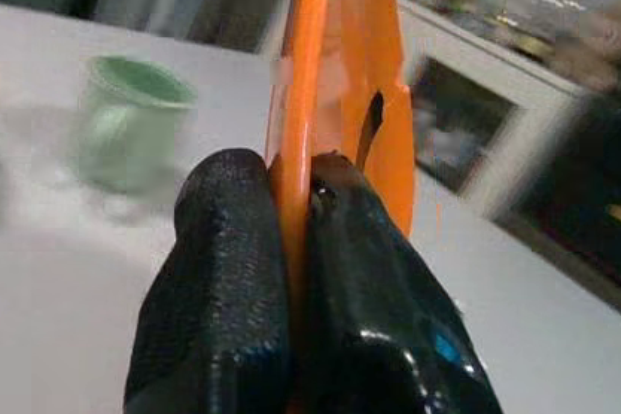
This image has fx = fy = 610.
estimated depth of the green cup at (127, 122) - 440 mm
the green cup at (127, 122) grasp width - 72 mm
